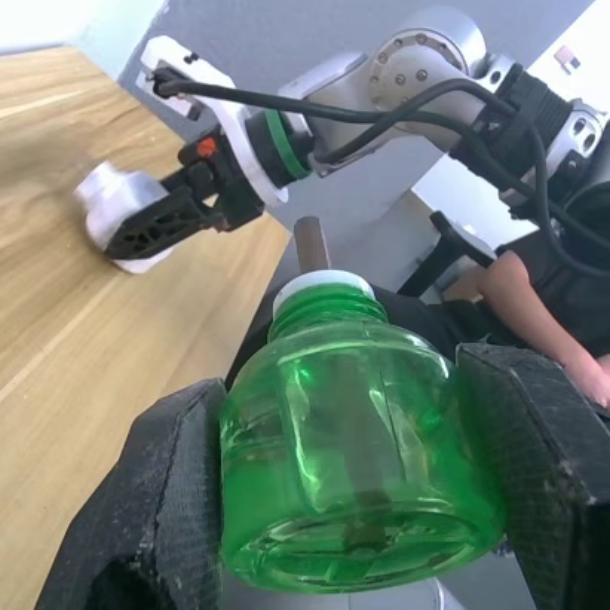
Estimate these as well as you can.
the depth move for the white ribbed cap at (318,278) to reach the green bottle at (358,490), relative to the camera, is closer
Looking at the image, the green bottle at (358,490) is positioned relative to the white ribbed cap at (318,278) in this vertical direction: down.
